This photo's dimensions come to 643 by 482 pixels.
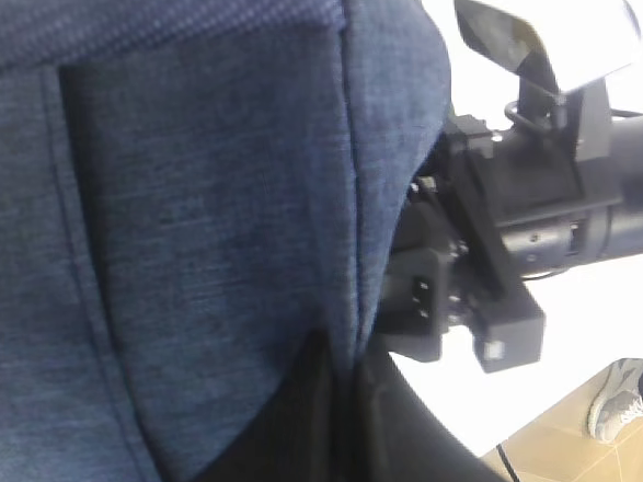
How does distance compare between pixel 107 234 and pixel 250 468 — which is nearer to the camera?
pixel 250 468

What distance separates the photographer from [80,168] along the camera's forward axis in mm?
98

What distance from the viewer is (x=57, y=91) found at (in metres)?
0.093

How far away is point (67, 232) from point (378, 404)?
2.55 inches

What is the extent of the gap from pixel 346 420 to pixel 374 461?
0.033m

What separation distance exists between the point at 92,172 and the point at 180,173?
15 millimetres

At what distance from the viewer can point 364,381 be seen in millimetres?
95

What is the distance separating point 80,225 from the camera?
4.02 inches

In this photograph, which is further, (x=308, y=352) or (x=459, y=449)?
(x=308, y=352)

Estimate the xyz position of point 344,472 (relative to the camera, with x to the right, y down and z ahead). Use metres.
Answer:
(0.004, 0.044, 0.105)

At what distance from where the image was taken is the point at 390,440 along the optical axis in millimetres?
77

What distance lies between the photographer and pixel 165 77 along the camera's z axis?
0.094 m

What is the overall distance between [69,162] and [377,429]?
70 millimetres

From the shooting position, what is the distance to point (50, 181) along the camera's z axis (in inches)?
3.87

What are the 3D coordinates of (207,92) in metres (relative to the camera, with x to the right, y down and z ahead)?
(-0.020, -0.026, 0.096)

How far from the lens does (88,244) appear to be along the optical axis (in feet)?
0.339

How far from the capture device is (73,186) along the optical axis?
9.9 centimetres

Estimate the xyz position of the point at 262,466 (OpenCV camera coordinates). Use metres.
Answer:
(-0.008, 0.029, 0.071)

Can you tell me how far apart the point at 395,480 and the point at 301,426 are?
0.019 metres

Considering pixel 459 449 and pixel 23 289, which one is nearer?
pixel 459 449
